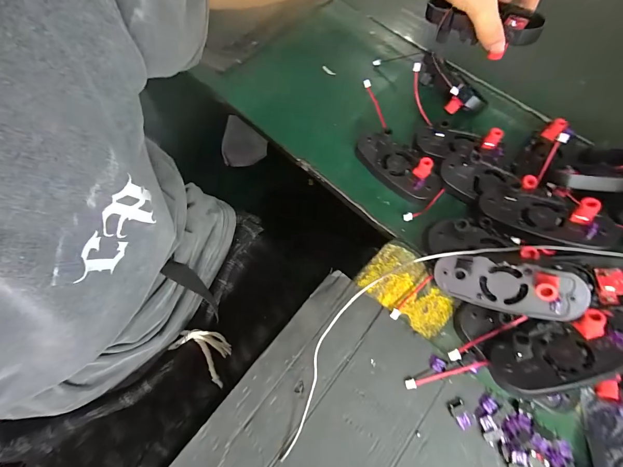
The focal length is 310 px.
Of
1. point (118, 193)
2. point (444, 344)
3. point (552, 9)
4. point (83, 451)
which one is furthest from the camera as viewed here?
point (552, 9)

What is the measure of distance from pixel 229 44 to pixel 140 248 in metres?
0.36

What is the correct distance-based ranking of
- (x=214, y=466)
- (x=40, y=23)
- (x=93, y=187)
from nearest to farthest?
(x=40, y=23), (x=93, y=187), (x=214, y=466)

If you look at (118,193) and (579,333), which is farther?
(579,333)

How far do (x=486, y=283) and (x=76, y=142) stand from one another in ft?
1.06

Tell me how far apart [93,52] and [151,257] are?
0.18 metres

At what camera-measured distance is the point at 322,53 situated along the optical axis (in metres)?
0.48

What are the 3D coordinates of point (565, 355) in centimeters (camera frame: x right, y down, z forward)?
(21.1, 10.2, 25.8)

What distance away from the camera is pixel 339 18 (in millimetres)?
519

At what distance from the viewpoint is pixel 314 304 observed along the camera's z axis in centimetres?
31.7

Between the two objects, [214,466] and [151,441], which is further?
[151,441]

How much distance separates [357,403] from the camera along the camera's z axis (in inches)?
11.16

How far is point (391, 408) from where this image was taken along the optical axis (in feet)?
0.92

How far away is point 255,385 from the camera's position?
0.943 feet

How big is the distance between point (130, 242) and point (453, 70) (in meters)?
0.49

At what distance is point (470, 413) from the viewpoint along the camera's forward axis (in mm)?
277

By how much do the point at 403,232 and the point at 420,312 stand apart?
0.299 feet

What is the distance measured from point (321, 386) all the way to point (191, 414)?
0.19 m

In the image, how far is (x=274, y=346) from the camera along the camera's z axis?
0.996 feet

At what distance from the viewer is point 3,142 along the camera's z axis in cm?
13.8

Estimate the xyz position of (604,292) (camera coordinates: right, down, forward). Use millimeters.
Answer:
(262, 53, 277)

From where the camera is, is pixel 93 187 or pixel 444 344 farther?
pixel 444 344

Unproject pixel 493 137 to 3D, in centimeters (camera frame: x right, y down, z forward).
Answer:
(22.1, -11.6, 37.6)
